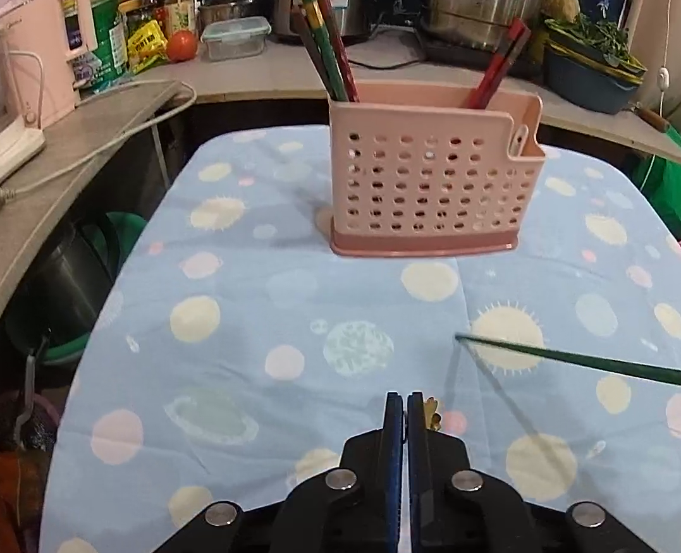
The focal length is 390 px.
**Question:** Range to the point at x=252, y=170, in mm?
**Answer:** 472 mm

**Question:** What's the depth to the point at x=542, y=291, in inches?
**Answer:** 12.7 in

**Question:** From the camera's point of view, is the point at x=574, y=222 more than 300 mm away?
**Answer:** Yes

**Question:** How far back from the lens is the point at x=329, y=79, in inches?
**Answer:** 9.7 in

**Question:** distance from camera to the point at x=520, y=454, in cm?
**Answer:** 22.3 cm

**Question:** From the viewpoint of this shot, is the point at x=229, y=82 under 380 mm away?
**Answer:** No

